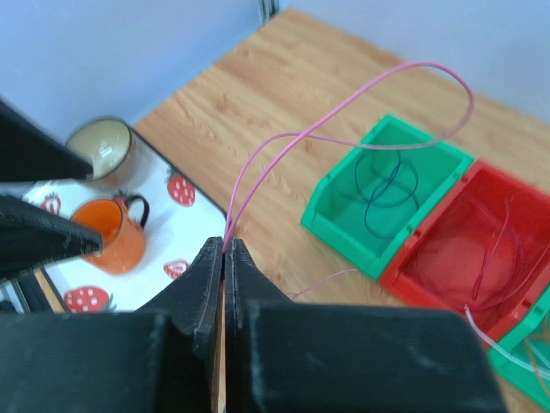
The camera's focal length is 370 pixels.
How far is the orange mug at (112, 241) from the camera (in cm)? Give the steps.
Actual size: about 10.7 cm
Edges: (108, 199), (116, 273)
Apparent size = sqrt((116 - 108)^2 + (273 - 199)^2) = 74 px
Depth = focal length * actual size / apparent size = 370 * 10.7 / 74 = 53.5 cm
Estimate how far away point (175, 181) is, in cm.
61.1
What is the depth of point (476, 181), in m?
0.435
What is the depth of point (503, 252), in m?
0.442
